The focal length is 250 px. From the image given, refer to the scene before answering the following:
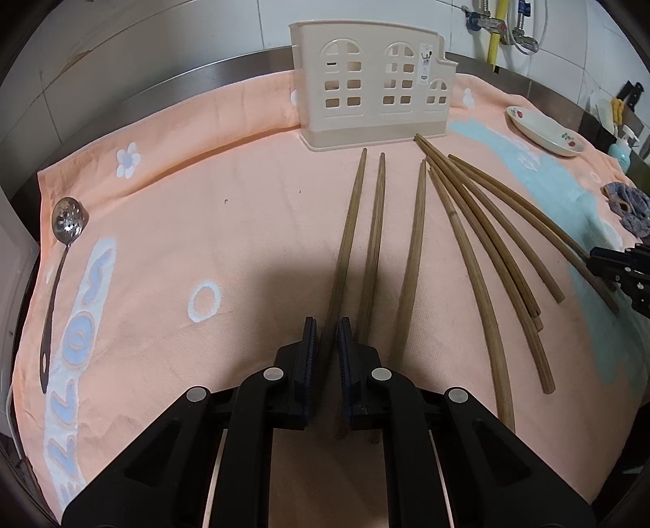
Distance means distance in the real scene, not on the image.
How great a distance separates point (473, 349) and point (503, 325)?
0.091 feet

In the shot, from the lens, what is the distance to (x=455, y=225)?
0.167 metres

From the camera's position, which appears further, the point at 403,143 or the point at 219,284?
the point at 403,143

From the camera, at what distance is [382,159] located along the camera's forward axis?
9.14 inches

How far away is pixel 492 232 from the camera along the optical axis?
0.158 m

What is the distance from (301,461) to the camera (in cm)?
8.5

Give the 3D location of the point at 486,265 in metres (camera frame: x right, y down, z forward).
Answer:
(0.109, 0.001, 0.147)

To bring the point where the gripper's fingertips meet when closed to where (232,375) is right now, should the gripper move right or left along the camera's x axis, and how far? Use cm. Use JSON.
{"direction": "left", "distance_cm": 4.8}

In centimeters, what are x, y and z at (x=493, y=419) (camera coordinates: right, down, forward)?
(5.0, 4.7, 5.1)

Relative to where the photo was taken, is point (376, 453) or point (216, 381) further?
point (216, 381)

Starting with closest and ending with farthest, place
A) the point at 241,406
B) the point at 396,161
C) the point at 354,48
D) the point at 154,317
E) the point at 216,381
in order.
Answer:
the point at 241,406 → the point at 216,381 → the point at 154,317 → the point at 354,48 → the point at 396,161

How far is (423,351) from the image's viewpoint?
0.380 ft

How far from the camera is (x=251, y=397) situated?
66 mm

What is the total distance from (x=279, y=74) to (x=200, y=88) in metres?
0.099

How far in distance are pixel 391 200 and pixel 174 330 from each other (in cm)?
18.2

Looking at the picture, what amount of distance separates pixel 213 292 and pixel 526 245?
229 millimetres

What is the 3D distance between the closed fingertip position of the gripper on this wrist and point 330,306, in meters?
0.012

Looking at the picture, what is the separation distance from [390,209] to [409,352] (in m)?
0.109

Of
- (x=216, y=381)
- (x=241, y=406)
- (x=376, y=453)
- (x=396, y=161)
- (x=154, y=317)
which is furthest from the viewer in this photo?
(x=396, y=161)

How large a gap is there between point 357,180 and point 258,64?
20.3 cm

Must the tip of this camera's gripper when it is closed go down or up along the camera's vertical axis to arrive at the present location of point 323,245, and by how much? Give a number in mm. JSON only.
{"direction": "up", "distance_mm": 46}

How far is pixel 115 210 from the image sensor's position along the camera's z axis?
22.2cm

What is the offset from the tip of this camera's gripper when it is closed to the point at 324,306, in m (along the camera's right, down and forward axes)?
(-0.001, -0.011, 0.005)

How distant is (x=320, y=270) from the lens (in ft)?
0.496

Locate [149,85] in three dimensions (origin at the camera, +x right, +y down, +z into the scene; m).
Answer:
(-0.229, -0.228, 0.198)

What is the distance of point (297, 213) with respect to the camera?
18.5 centimetres

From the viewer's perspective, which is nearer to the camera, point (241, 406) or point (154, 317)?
point (241, 406)
